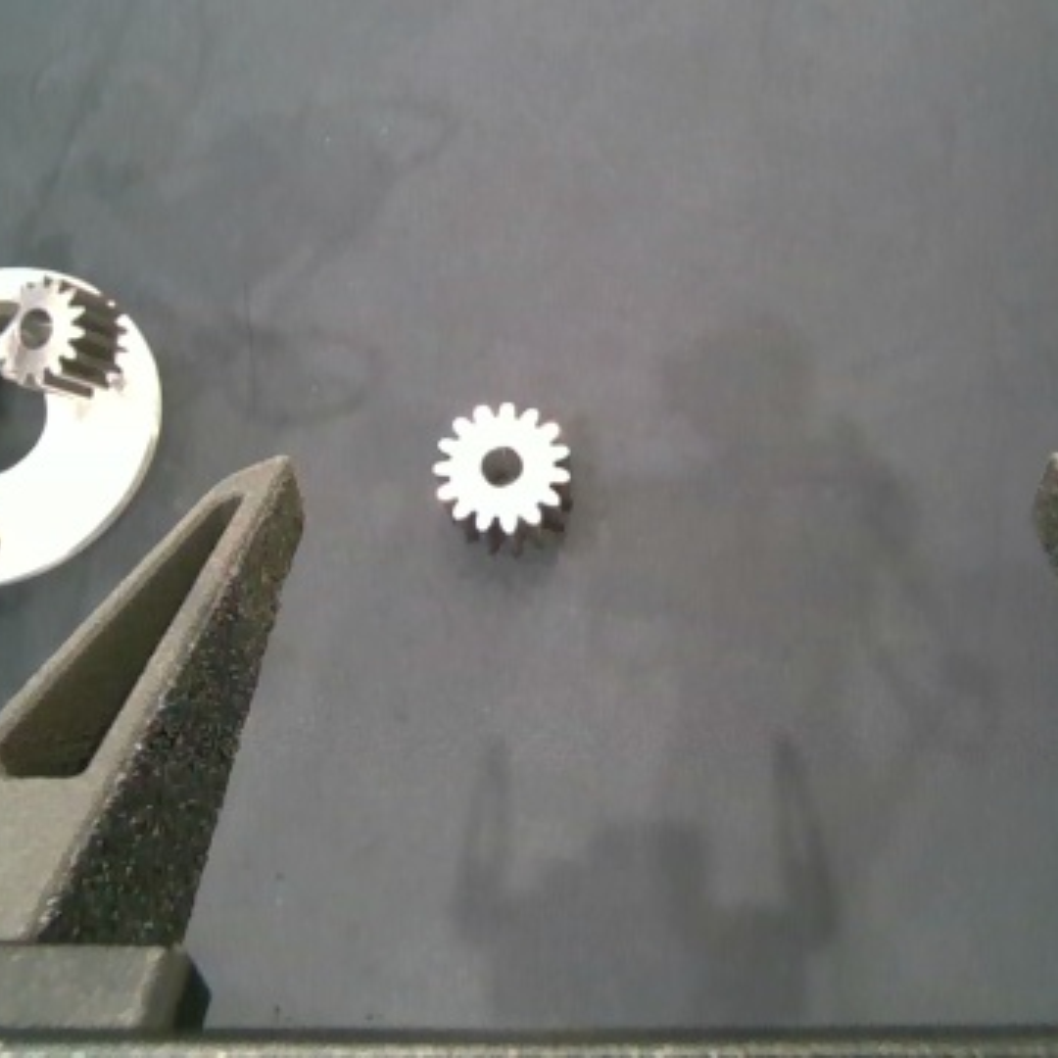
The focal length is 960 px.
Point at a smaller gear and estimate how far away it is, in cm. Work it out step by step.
Pixel: (69, 327)
Edges: (60, 391), (72, 283)
Apparent size = √((72 − 60)² + (391 − 283)²) = 109 px
True size ≈ 4.2 cm
Depth = focal length × true size / apparent size = 960 × 4.2 / 109 = 37.0 cm
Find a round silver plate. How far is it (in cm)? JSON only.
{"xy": [54, 501], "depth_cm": 37.7}
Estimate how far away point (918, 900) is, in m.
0.333
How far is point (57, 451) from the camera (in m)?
0.383
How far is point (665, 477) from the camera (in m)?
0.379
